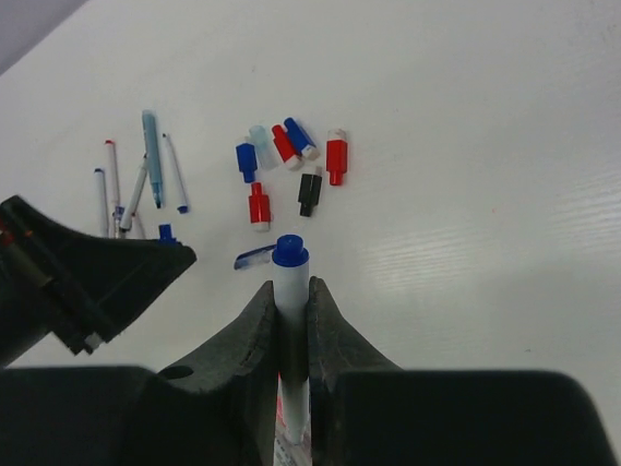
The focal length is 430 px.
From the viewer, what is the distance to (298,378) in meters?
0.128

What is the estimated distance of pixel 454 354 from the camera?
282mm

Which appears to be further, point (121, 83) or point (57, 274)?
point (121, 83)

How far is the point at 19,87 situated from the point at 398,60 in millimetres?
565

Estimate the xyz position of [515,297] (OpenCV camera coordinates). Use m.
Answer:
(0.127, 0.040, 0.265)

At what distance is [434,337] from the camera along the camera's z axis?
288 mm

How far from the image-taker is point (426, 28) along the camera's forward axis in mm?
305

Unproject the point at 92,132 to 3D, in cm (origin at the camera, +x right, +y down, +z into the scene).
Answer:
(-25.8, -11.9, 50.5)

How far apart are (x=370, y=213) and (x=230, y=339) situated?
0.238 meters

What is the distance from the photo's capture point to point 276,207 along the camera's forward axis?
362mm

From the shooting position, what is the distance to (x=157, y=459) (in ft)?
0.126

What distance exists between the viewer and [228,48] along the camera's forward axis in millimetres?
402

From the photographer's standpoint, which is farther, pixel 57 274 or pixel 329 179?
pixel 329 179

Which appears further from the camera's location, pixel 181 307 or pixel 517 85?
pixel 181 307

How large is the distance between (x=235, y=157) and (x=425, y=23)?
190 millimetres

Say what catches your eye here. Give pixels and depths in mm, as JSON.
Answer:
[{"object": "caps", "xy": [247, 163], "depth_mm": 370}, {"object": "white pen barrel", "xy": [291, 270], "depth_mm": 114}]

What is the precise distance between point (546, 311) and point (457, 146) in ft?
0.387

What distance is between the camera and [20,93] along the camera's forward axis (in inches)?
23.67
